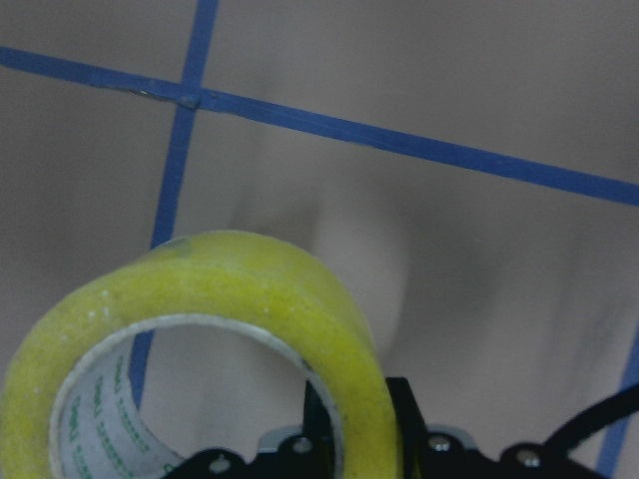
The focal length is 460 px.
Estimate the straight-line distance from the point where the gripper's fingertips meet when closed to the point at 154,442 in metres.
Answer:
0.08

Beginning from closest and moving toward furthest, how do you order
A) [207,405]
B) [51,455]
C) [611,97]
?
[51,455]
[611,97]
[207,405]

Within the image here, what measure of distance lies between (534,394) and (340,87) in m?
0.18

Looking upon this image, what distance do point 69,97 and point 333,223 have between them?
0.479ft

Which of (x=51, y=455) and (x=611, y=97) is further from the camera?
(x=611, y=97)

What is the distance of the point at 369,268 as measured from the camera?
9.04 inches

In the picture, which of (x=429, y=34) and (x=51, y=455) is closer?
(x=51, y=455)

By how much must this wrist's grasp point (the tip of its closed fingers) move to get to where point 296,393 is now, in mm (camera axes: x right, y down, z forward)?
(-25, 21, 78)

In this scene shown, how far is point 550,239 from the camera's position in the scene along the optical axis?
0.22 meters

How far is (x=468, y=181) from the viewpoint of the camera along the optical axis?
222 mm

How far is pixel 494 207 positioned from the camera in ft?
0.73

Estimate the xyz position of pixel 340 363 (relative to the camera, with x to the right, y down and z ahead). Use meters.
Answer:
(0.005, 0.032, 0.120)

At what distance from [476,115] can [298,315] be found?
0.15 m

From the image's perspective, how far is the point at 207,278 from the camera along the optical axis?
0.381ft

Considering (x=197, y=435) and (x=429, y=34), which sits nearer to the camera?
(x=429, y=34)

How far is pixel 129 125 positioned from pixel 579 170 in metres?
0.22

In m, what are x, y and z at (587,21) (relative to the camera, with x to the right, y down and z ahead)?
(0.123, -0.101, 0.212)

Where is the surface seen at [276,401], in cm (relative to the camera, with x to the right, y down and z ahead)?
(-2.3, 8.3, 23.9)

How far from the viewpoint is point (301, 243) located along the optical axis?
230mm

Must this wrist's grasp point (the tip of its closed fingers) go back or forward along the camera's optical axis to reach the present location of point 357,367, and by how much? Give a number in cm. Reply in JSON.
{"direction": "back", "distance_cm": 4.0}

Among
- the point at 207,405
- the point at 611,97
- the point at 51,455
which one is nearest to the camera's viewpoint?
the point at 51,455

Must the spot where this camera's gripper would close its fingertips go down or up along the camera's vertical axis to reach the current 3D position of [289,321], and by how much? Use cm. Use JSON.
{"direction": "up", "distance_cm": 3.7}

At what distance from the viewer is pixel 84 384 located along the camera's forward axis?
136 mm

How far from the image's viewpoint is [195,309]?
0.381 feet

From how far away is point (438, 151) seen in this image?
0.727 feet

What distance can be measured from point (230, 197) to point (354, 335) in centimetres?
13.0

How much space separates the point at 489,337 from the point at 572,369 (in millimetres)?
44
